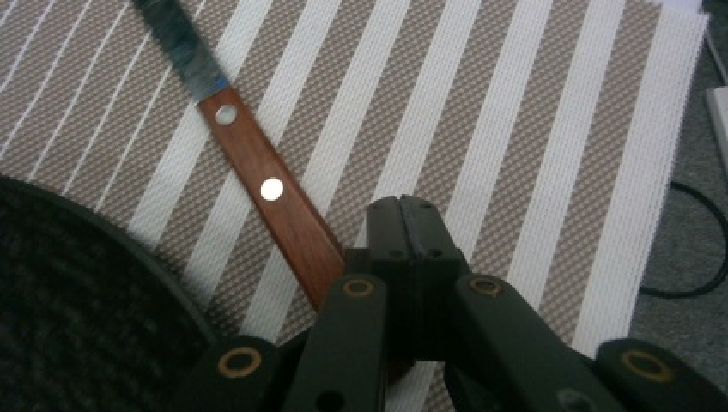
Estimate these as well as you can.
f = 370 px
camera depth of point x=565, y=308: 4.2 inches
the dark round textured dish camera depth: 3.7 inches
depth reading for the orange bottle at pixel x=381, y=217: no orange bottle in this image
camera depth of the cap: can't see any cap
pixel of the knife: x=256, y=172
striped placemat in frame: 1
